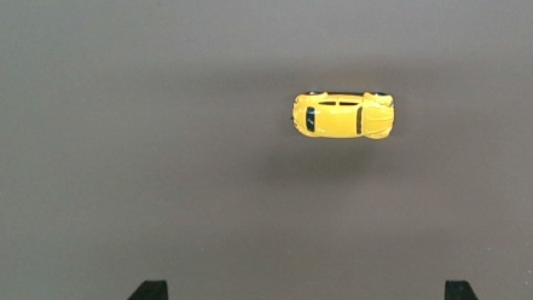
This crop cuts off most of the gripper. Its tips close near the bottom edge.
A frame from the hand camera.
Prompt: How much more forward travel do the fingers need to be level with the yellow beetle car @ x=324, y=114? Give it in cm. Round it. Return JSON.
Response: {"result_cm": 31}

